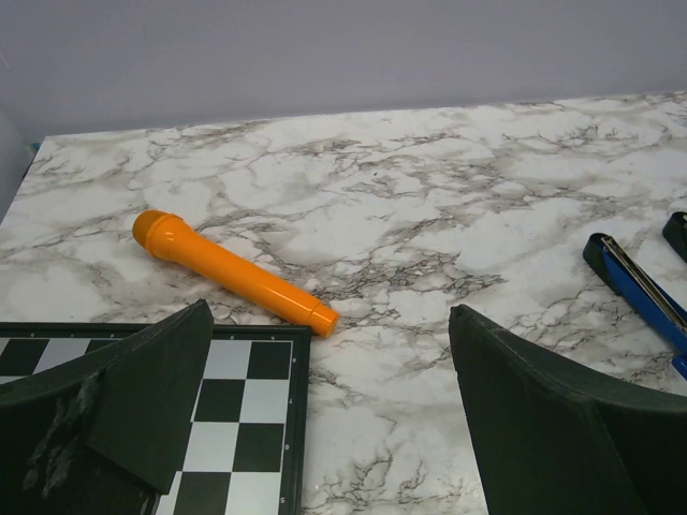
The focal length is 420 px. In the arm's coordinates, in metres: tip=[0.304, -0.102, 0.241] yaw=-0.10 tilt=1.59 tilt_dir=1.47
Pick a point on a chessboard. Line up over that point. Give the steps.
Chessboard: at (242, 469)
Spot straight below the gripper: (332, 480)
Gap right in the picture: about -0.066 m
Gap up in the picture: about 0.002 m
Picture right, in the arm's axes = (cos(yaw), sin(yaw)) = (cos(-0.10), sin(-0.10)) = (0.995, -0.100)
Picture up, in the arm's axes = (-sin(yaw), cos(yaw)) = (0.100, 0.995)
Move = gap right * picture right + gap up * picture up = -0.066 * (0.995, -0.100) + 0.002 * (0.100, 0.995) = (-0.065, 0.009) m
Target = tip + move = (0.304, -0.102) + (-0.065, 0.009) = (0.239, -0.093) m
Length of the move = sqrt((-0.065)^2 + 0.009^2) = 0.066 m
Lined up before the move (within 0.02 m)? 0.066 >= 0.02, so no
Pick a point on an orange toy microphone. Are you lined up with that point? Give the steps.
Orange toy microphone: at (161, 233)
Spot straight below the gripper: (332, 480)
Gap right in the picture: about -0.173 m
Gap up in the picture: about 0.212 m
Picture right, in the arm's axes = (cos(yaw), sin(yaw)) = (cos(-0.10), sin(-0.10)) = (0.995, -0.100)
Picture up, in the arm's axes = (-sin(yaw), cos(yaw)) = (0.100, 0.995)
Move = gap right * picture right + gap up * picture up = -0.173 * (0.995, -0.100) + 0.212 * (0.100, 0.995) = (-0.151, 0.228) m
Target = tip + move = (0.304, -0.102) + (-0.151, 0.228) = (0.153, 0.126) m
Length of the move = sqrt((-0.151)^2 + 0.228^2) = 0.273 m
Lined up (within 0.02 m)? 0.273 >= 0.02, so no
